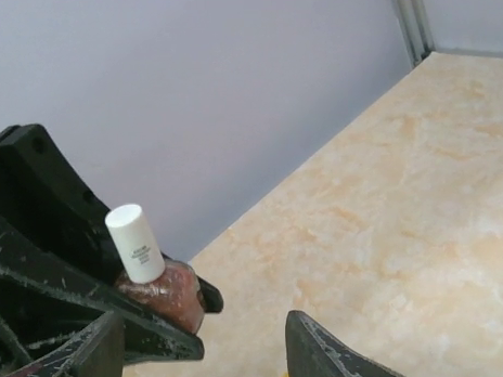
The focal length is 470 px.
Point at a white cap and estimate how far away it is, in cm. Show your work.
Location: (127, 222)
Edge pixels: (120, 206), (151, 281)
Apparent size = sqrt((151 - 120)^2 + (281 - 206)^2) = 81 px
True size ≈ 3.4 cm
Depth = focal length * true size / apparent size = 470 * 3.4 / 81 = 19.7 cm
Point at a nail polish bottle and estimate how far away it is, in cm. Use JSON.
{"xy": [158, 280], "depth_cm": 19.9}
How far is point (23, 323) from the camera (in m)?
0.205
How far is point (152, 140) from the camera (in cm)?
67.8
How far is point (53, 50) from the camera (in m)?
0.577
